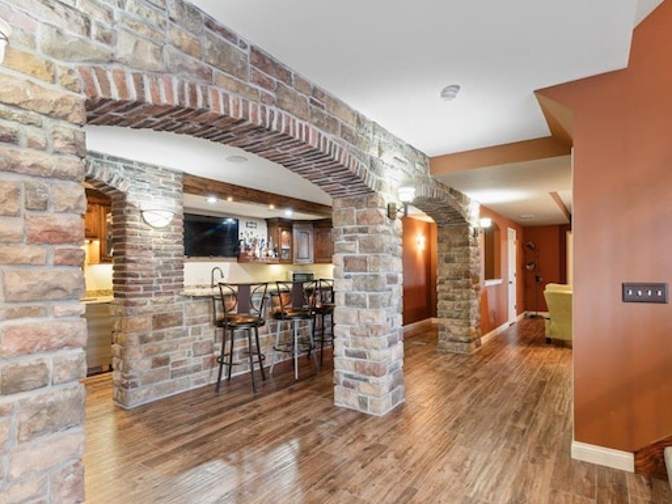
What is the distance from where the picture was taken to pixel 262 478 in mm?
2338

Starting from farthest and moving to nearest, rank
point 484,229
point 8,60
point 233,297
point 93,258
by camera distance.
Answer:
point 484,229 → point 93,258 → point 233,297 → point 8,60

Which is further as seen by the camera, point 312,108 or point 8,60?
point 312,108

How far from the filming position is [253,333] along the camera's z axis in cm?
477

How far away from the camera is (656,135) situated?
7.86 ft

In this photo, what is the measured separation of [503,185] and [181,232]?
390cm

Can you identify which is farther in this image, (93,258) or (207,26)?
(93,258)

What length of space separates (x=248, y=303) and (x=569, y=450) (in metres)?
3.09

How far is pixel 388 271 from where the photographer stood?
344 cm

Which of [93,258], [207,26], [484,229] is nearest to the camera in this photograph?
[207,26]

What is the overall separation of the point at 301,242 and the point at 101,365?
15.0 feet

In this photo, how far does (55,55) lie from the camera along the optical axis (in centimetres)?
138

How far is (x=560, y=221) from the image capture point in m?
8.95

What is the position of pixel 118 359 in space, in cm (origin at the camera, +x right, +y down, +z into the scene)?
(-212, 105, 369)

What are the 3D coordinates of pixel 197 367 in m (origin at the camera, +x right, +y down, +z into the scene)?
(-1.52, 1.26, 4.14)

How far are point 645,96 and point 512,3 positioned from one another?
4.02 ft

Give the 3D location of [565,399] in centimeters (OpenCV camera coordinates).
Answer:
(220, 143, 369)

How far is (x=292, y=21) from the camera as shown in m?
2.00

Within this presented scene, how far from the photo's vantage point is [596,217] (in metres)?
2.55

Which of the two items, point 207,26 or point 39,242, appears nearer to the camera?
point 39,242

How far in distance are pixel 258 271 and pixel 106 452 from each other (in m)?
5.43

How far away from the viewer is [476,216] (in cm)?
597

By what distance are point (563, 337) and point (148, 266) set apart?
19.8ft
